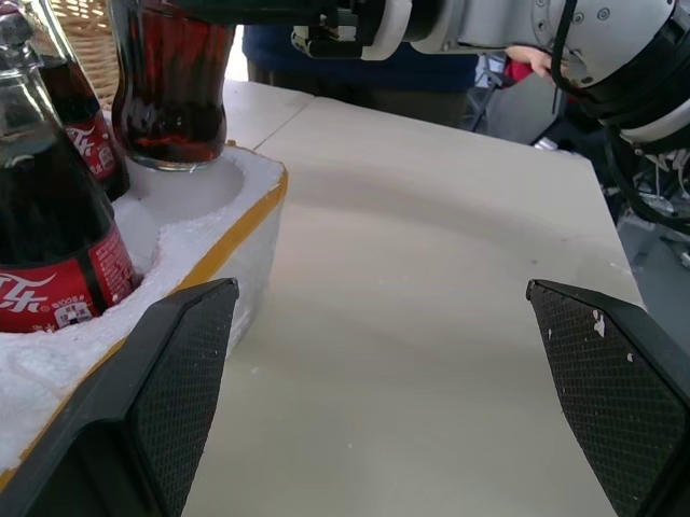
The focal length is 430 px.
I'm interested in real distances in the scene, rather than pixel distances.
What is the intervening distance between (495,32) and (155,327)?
237 millimetres

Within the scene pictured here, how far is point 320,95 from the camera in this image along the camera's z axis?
0.696 metres

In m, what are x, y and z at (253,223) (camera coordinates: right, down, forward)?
(-0.048, -0.019, 0.227)

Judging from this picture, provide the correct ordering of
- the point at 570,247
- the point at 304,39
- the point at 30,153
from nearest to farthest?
the point at 30,153 < the point at 304,39 < the point at 570,247

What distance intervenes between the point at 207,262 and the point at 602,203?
0.478m

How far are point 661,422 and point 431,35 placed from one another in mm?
216

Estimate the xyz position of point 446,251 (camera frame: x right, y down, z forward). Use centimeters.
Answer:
(9.1, -0.7, 37.6)

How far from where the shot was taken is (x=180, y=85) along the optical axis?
194mm

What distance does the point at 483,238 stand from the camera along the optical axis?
0.400 m

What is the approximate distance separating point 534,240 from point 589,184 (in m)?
0.192

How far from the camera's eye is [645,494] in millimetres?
63

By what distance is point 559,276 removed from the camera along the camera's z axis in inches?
14.62

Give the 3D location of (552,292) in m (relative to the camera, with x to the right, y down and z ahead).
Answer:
(0.046, 0.007, 0.093)

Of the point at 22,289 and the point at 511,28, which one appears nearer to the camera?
the point at 22,289

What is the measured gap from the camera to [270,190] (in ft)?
0.773

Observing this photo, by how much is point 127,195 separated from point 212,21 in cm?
11.6

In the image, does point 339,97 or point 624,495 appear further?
point 339,97

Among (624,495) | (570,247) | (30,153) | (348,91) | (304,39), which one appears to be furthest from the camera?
(348,91)

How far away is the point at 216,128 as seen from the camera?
0.220 meters

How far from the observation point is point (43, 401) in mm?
132

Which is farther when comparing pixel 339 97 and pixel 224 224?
pixel 339 97

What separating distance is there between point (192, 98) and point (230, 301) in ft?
0.462

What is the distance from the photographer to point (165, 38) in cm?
17.7
